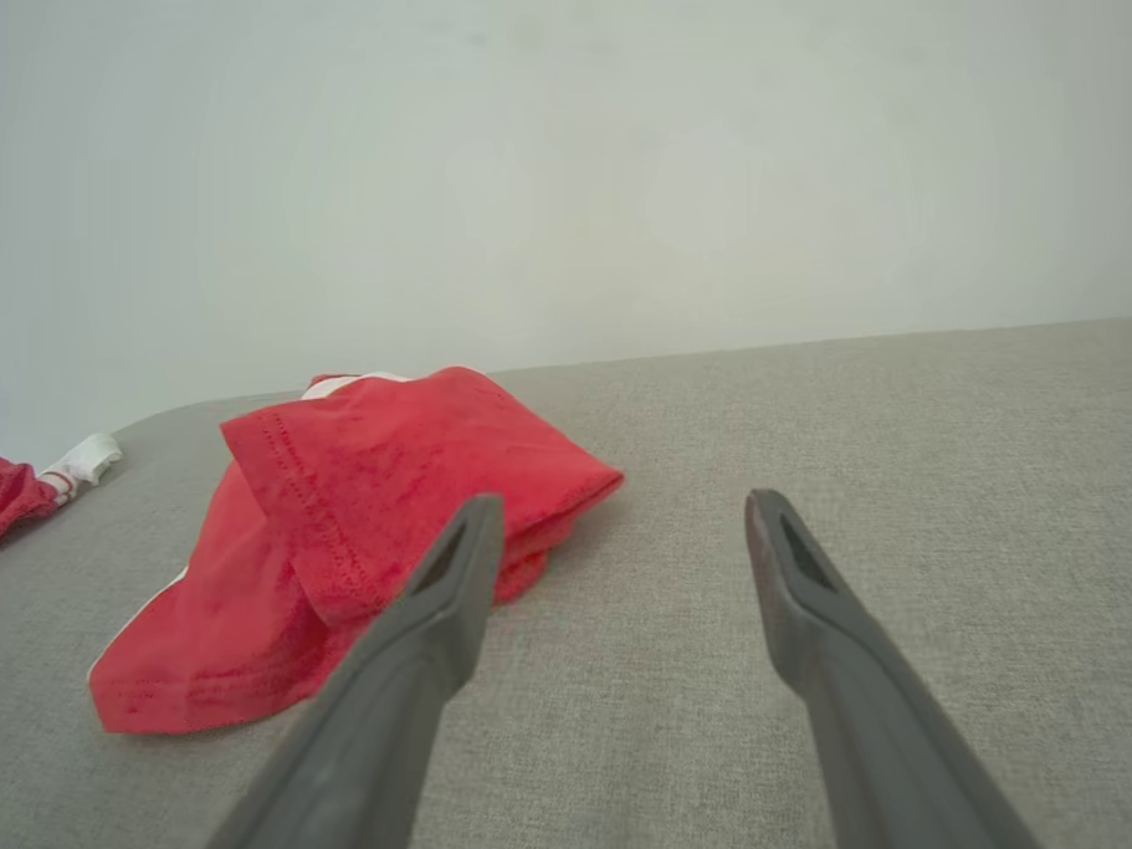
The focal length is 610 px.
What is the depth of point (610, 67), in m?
0.513
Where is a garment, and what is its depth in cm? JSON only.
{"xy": [347, 523], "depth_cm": 21.2}
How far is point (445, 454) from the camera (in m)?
0.230
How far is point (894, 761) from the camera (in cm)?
6.2
